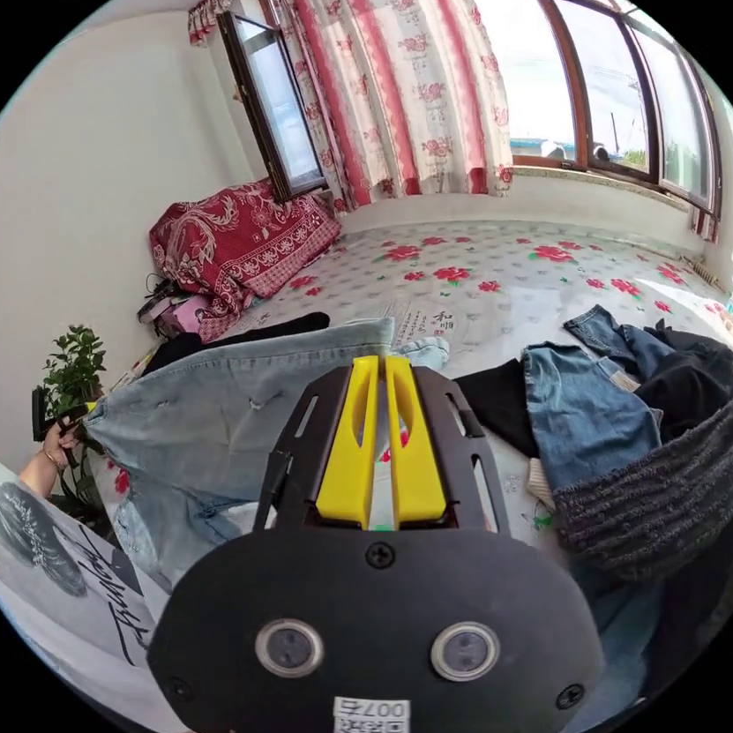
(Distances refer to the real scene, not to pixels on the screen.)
1. How far apart, point to point, are pixel (452, 217) and pixel (590, 307)?
around 124 cm
2. How far off is pixel (452, 217) from whoever took this picture?
around 157 cm
3. Which one is deeper in the image, pixel (245, 170) or pixel (259, 233)?
pixel (245, 170)
4. Give an estimate of the distance between pixel (541, 362) and pixel (245, 170).
around 265 cm
5. what is the distance from camera to pixel (248, 218) minus the distance to pixel (541, 362)
around 72 cm
6. For pixel (590, 307) and pixel (346, 246), whose distance to the camera is larger?
pixel (346, 246)
7. If you measured straight from pixel (248, 218) to pixel (346, 246) with a ruler, what would you get?
around 74 cm
